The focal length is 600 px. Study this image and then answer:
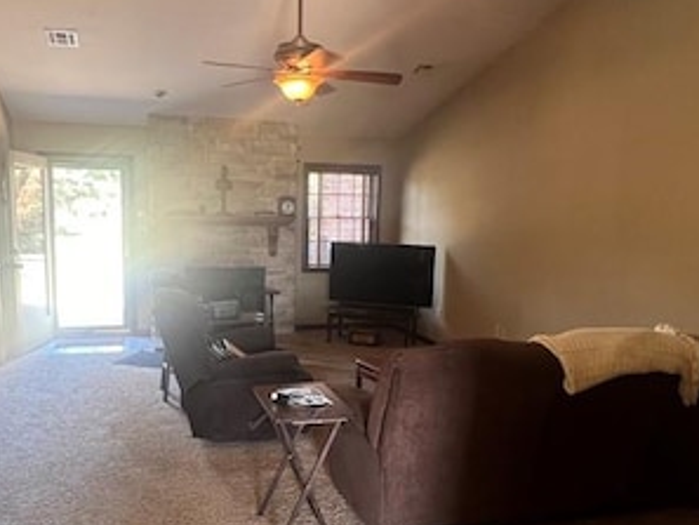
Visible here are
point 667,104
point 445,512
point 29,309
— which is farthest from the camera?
point 29,309

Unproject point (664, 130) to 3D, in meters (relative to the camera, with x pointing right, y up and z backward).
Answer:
(2.03, 0.85, -4.25)

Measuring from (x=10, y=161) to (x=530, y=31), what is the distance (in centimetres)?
479

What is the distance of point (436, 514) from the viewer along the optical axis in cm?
256

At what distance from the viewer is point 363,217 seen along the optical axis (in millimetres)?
7948

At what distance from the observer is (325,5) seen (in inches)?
182

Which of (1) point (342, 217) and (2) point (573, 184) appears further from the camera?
(1) point (342, 217)

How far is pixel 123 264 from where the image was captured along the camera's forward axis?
22.2 feet

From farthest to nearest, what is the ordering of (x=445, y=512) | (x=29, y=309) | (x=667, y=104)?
(x=29, y=309) > (x=667, y=104) > (x=445, y=512)

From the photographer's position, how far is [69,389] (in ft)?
15.1

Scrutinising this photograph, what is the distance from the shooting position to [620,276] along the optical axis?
4525 millimetres

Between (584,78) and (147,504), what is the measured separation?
428cm

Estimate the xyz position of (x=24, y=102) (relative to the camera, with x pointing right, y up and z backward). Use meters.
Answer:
(-3.36, 1.63, -5.98)

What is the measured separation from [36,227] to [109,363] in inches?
69.6

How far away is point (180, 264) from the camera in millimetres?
6783

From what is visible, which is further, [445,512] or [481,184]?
[481,184]

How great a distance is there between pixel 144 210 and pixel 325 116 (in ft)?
7.61

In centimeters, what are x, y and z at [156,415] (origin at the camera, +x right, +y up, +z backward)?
(-139, -109, -410)

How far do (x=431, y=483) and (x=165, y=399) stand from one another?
2.59m

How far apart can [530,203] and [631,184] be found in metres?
1.09

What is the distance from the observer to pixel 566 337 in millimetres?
2710

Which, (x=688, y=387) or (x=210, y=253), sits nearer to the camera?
(x=688, y=387)

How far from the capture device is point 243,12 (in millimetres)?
4604
